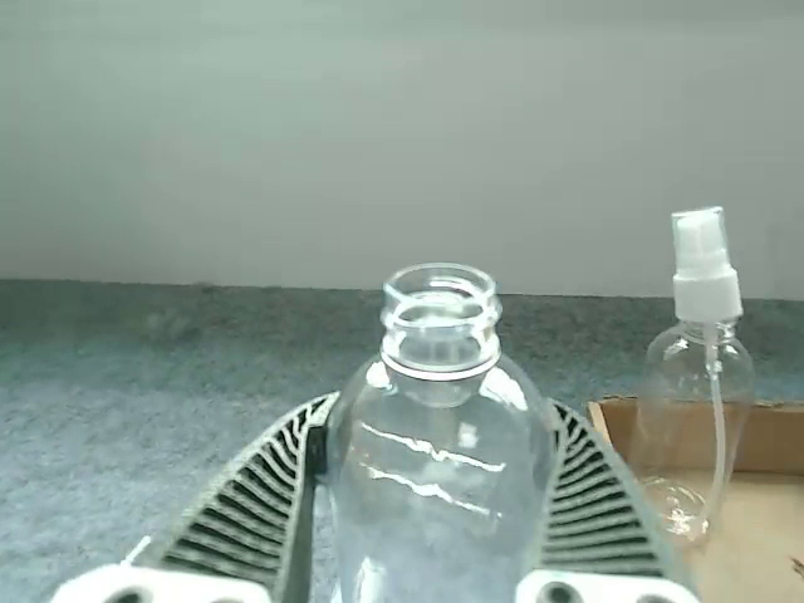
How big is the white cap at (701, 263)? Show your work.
Real size ≈ 4.3 cm
Edges: (694, 209), (710, 321)
Apparent size = √((710 − 694)² + (321 − 209)²) = 113 px
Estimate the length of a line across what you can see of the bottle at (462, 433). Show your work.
Real size ≈ 4.5 cm
Edges: (328, 433), (554, 433)
Apparent size = 554 − 328 = 226 px
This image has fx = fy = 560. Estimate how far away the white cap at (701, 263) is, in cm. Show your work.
Depth = focal length × real size / apparent size = 560 × 4.3 / 113 = 21.3 cm
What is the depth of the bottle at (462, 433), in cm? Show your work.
Depth = focal length × real size / apparent size = 560 × 4.5 / 226 = 11.2 cm
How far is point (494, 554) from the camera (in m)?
0.11
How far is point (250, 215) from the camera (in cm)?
48.5
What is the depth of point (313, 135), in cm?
44.4
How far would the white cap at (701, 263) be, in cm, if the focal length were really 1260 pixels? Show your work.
Depth = focal length × real size / apparent size = 1260 × 4.3 / 113 = 47.9 cm
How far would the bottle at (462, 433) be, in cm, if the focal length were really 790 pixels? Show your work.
Depth = focal length × real size / apparent size = 790 × 4.5 / 226 = 15.7 cm
